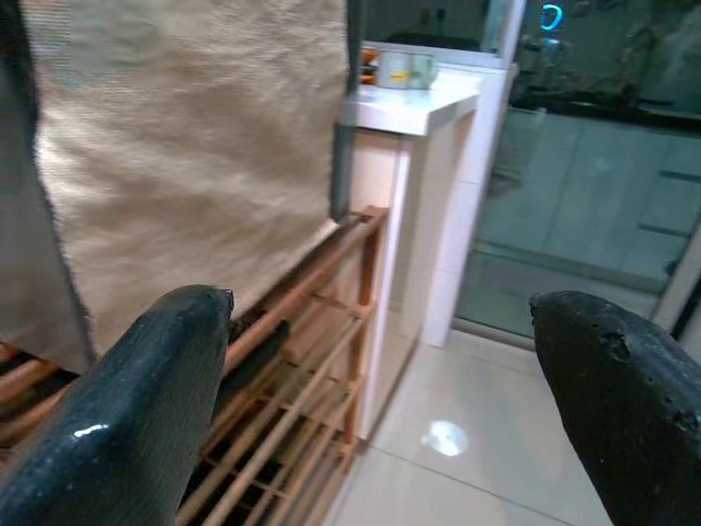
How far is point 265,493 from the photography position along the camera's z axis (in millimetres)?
624

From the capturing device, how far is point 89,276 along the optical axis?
23.8cm

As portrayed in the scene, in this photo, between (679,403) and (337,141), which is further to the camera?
(337,141)

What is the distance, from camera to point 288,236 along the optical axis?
0.437 metres

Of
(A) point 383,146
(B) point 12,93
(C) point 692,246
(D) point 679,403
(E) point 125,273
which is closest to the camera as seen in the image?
(D) point 679,403

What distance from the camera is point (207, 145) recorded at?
0.295 metres

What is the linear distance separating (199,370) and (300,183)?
1.240ft

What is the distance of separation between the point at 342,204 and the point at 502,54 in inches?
28.54

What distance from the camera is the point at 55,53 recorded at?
0.204 m

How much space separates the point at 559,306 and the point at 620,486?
3.3cm

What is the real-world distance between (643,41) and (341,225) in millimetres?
938

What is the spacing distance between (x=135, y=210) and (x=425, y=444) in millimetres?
957

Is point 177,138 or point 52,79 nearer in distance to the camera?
point 52,79

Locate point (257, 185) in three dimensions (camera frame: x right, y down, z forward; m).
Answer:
(-0.076, -0.060, 0.363)

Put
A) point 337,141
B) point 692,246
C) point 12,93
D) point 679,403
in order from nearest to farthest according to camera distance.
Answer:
point 679,403
point 12,93
point 337,141
point 692,246

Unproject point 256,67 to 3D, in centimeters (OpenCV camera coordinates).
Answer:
(-6.9, -14.0, 32.2)

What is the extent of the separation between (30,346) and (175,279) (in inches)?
4.14

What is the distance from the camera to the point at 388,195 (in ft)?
2.398

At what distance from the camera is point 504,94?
1.079 m

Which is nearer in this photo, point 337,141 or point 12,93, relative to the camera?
point 12,93

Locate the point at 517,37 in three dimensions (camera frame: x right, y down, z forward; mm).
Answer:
(408, -540, 1075)

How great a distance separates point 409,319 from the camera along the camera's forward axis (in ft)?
3.601

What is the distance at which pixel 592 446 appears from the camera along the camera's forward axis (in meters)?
0.079
